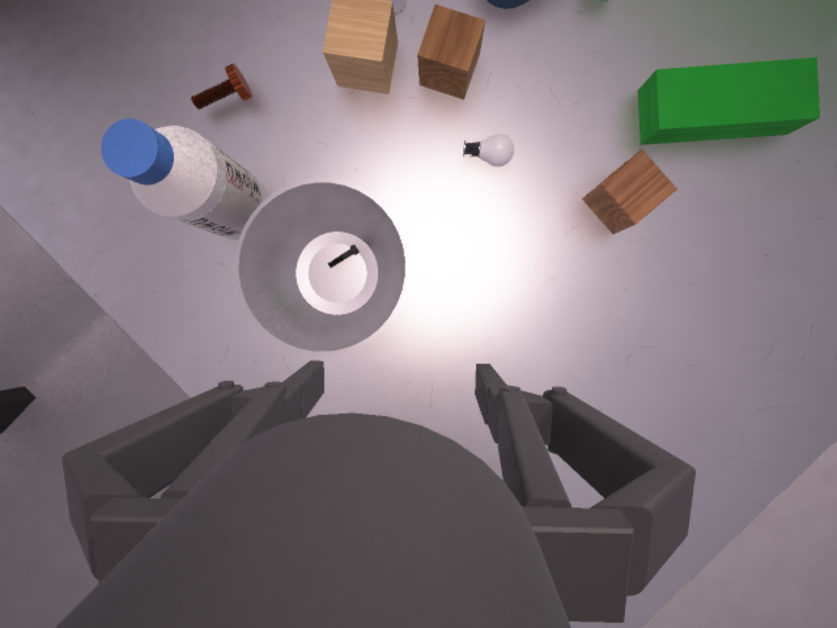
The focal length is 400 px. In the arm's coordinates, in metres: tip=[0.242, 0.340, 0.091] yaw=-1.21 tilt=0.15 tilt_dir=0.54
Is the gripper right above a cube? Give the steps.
Cube: at (629, 192)
Where the gripper would land: (416, 346)
Error right in the image: about 0.144 m
Error up in the image: about 0.109 m
Image right, in the arm's axes = (cos(yaw), sin(yaw)) = (cos(-1.21), sin(-1.21)) = (0.353, -0.936)
Image up, in the arm's axes = (-sin(yaw), cos(yaw)) = (0.936, 0.353)
Move = error right * image right + error up * image up = 0.144 * (0.353, -0.936) + 0.109 * (0.936, 0.353) = (0.153, -0.096) m
New position = tip + move = (0.242, 0.340) + (0.153, -0.096) = (0.395, 0.244) m
Length of the move = sqrt(0.153^2 + (-0.096)^2) = 0.181 m
Lined up (within 0.02 m)? 0.181 >= 0.02, so no
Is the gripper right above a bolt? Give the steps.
Bolt: at (344, 255)
Where the gripper would land: (416, 346)
Error right in the image: about -0.054 m
Error up in the image: about 0.069 m
Image right, in the arm's axes = (cos(yaw), sin(yaw)) = (cos(-1.21), sin(-1.21)) = (0.353, -0.936)
Image up, in the arm's axes = (-sin(yaw), cos(yaw)) = (0.936, 0.353)
Move = error right * image right + error up * image up = -0.054 * (0.353, -0.936) + 0.069 * (0.936, 0.353) = (0.046, 0.075) m
New position = tip + move = (0.242, 0.340) + (0.046, 0.075) = (0.288, 0.415) m
Length of the move = sqrt(0.046^2 + 0.075^2) = 0.088 m
Lined up (within 0.02 m)? 0.088 >= 0.02, so no
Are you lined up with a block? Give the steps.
Block: at (450, 51)
Where the gripper would land: (416, 346)
Error right in the image: about 0.022 m
Error up in the image: about 0.205 m
Image right, in the arm's axes = (cos(yaw), sin(yaw)) = (cos(-1.21), sin(-1.21)) = (0.353, -0.936)
Image up, in the arm's axes = (-sin(yaw), cos(yaw)) = (0.936, 0.353)
Move = error right * image right + error up * image up = 0.022 * (0.353, -0.936) + 0.205 * (0.936, 0.353) = (0.200, 0.052) m
New position = tip + move = (0.242, 0.340) + (0.200, 0.052) = (0.442, 0.392) m
Length of the move = sqrt(0.200^2 + 0.052^2) = 0.207 m
Lined up (within 0.02 m)? 0.207 >= 0.02, so no
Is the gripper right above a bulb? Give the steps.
Bulb: at (491, 149)
Where the gripper would land: (416, 346)
Error right in the image: about 0.052 m
Error up in the image: about 0.145 m
Image right, in the arm's axes = (cos(yaw), sin(yaw)) = (cos(-1.21), sin(-1.21)) = (0.353, -0.936)
Image up, in the arm's axes = (-sin(yaw), cos(yaw)) = (0.936, 0.353)
Move = error right * image right + error up * image up = 0.052 * (0.353, -0.936) + 0.145 * (0.936, 0.353) = (0.154, 0.003) m
New position = tip + move = (0.242, 0.340) + (0.154, 0.003) = (0.396, 0.343) m
Length of the move = sqrt(0.154^2 + 0.003^2) = 0.154 m
Lined up (within 0.02 m)? 0.154 >= 0.02, so no
